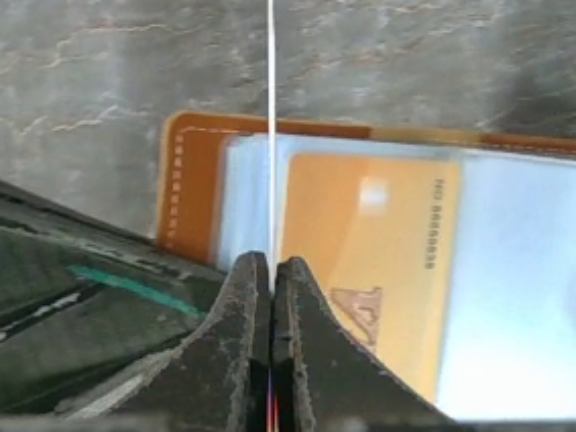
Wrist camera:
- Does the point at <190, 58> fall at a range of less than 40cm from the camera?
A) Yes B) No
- A)
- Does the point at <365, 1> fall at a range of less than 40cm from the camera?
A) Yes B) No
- A)
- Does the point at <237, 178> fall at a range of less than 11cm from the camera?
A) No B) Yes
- A)
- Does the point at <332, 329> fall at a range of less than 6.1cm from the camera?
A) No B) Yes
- A)
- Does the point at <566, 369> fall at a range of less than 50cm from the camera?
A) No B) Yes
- B)
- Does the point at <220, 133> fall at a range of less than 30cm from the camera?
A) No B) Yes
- B)
